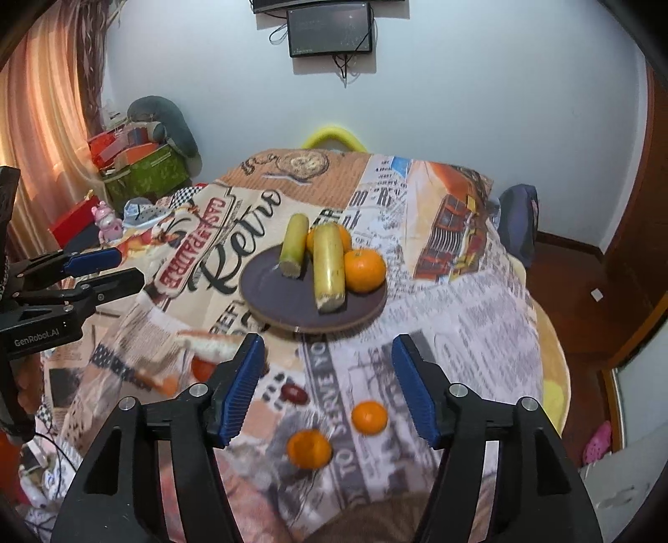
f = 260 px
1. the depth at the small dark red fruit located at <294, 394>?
Somewhere near 22.7 cm.
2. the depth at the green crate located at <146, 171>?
Somewhere near 113.3 cm.
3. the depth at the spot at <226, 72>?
Somewhere near 101.3 cm.
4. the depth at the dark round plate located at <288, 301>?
Somewhere near 32.5 cm.
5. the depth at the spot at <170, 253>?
Somewhere near 39.9 cm.
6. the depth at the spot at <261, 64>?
Somewhere near 97.5 cm.
